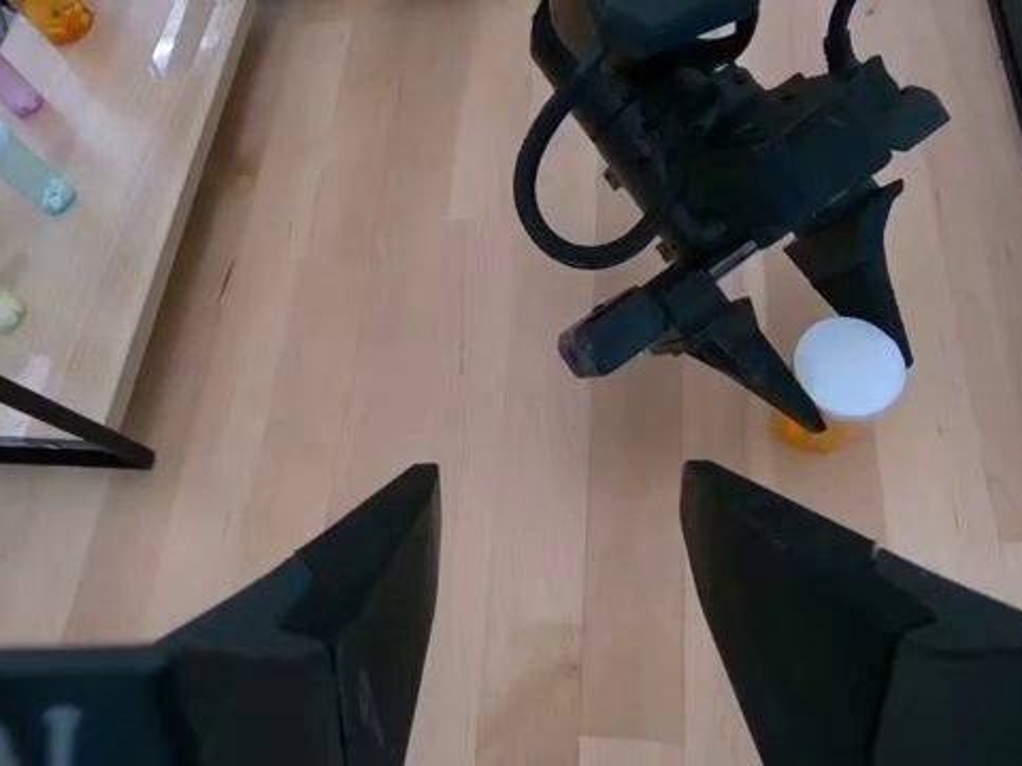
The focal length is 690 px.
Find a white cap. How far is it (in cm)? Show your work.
Location: (846, 358)
Edges: (811, 330), (889, 408)
Size in the image = sqrt((889 - 811)^2 + (408 - 330)^2) = 110 px
Real size: about 4.5 cm
Depth = focal length * real size / size in the image = 690 * 4.5 / 110 = 28.2 cm
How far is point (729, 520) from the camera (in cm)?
9.4
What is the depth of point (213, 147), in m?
0.50
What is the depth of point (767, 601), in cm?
8.4
